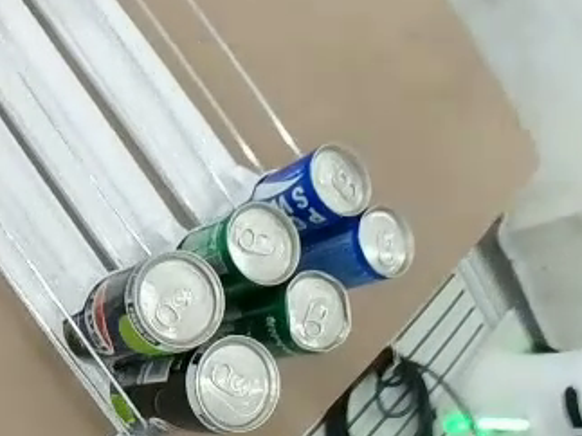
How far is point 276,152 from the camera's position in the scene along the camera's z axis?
1.956 feet

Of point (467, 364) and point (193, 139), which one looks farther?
point (467, 364)

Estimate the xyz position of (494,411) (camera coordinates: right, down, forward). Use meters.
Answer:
(0.277, 0.250, 0.822)

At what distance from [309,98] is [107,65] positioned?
209 millimetres

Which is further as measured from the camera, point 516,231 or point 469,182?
point 516,231

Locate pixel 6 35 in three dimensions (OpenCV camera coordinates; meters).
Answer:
(-0.218, -0.148, 0.467)

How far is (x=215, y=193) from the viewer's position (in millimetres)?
533

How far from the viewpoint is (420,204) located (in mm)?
691

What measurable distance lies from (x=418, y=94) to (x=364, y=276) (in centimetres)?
36.6

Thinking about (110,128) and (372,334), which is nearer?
(110,128)

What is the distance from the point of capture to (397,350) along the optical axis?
2.611ft

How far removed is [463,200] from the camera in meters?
0.740

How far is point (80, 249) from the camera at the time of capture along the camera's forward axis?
45.4 centimetres

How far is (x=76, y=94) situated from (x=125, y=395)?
0.238 m

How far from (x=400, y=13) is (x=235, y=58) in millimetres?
272

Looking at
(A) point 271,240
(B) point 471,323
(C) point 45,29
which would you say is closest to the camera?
(A) point 271,240

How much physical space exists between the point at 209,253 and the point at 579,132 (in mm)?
1602

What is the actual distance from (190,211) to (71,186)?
98mm

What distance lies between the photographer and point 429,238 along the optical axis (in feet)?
2.253

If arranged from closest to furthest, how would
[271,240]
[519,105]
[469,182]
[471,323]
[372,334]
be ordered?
[271,240], [372,334], [469,182], [471,323], [519,105]

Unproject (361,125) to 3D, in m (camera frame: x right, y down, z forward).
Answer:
(0.073, -0.096, 0.671)

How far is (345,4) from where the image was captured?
71.5cm

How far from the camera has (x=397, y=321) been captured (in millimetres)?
628
